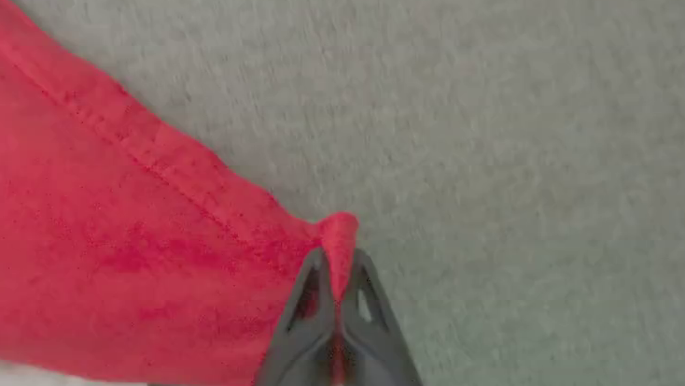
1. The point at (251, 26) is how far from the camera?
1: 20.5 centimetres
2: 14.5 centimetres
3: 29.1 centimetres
2
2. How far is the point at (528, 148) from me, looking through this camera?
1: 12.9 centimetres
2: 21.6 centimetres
1
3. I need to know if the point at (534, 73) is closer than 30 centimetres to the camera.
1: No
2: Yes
2
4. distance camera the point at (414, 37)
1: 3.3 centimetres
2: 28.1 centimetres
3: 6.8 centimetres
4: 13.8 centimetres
4
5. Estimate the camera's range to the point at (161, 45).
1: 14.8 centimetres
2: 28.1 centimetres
1
